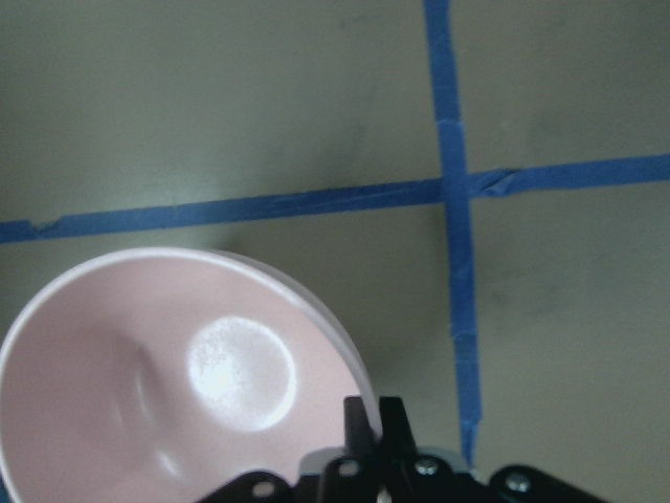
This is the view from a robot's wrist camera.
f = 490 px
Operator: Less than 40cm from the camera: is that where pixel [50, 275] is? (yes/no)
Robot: yes
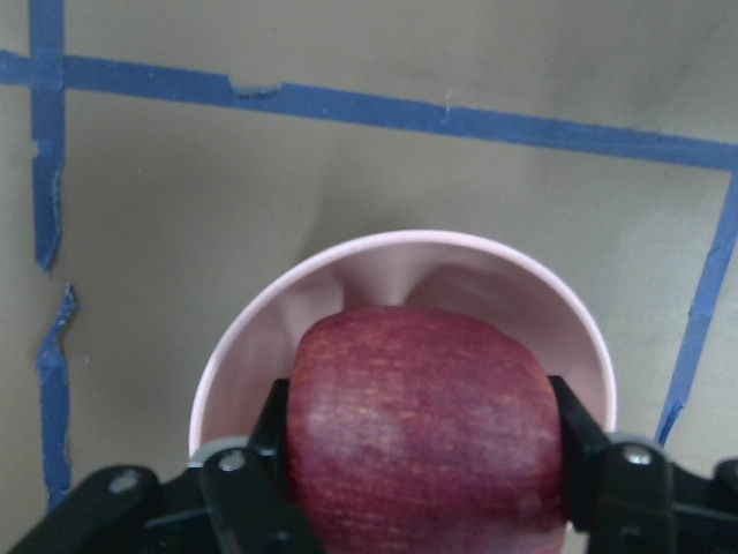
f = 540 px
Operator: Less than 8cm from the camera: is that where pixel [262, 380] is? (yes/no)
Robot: no
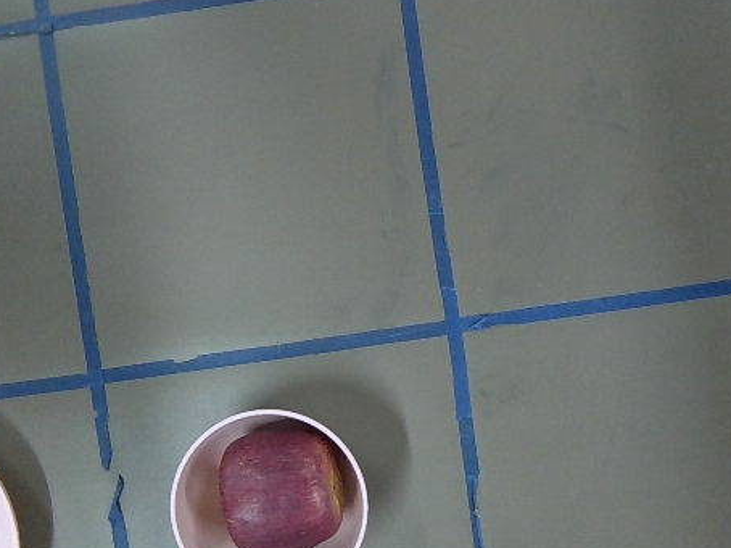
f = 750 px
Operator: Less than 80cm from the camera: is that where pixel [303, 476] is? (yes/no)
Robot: yes
